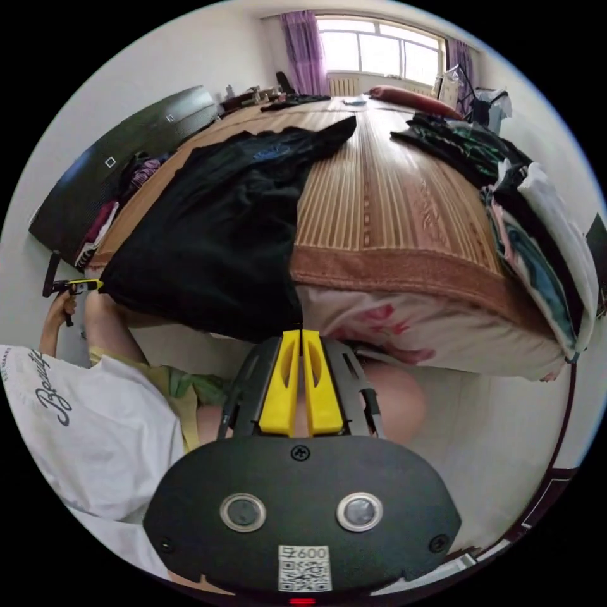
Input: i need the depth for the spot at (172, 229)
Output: 37.6 cm.
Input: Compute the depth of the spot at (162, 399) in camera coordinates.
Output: 30.3 cm.
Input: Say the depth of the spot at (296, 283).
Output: 28.5 cm.
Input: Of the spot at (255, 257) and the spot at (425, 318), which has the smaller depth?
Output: The spot at (425, 318).
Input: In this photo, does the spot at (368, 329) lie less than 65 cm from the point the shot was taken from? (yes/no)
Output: Yes.
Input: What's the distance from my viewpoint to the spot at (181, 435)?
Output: 27.6 cm.
